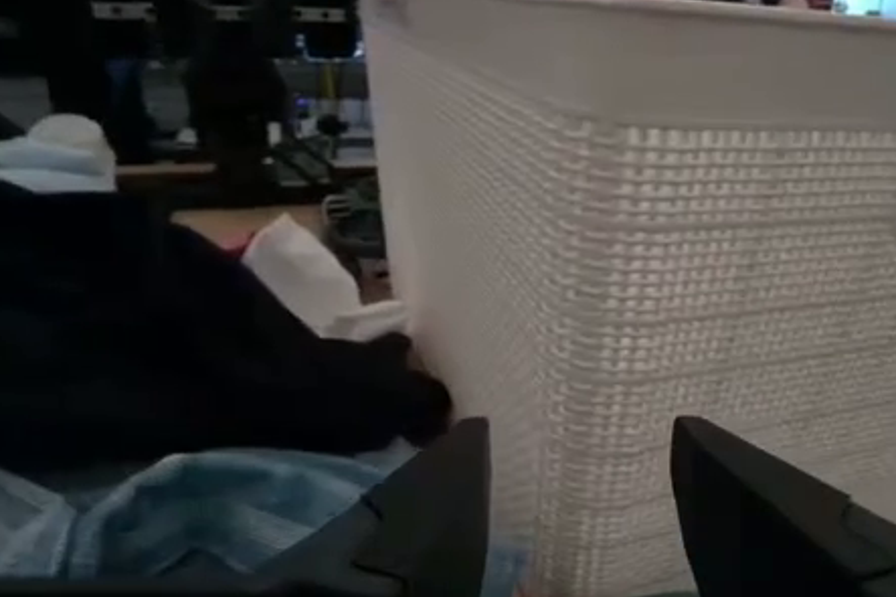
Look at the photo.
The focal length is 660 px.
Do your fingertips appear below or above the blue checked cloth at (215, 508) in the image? above
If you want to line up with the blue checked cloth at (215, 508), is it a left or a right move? left
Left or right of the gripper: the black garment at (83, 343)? left
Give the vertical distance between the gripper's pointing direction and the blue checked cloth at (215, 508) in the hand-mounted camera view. 4.9 centimetres down
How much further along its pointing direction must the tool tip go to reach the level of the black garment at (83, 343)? approx. 10.9 centimetres
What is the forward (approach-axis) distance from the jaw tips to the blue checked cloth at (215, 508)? approx. 5.0 centimetres
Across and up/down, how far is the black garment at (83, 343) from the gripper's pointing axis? 15.8 centimetres left / 2.5 centimetres down
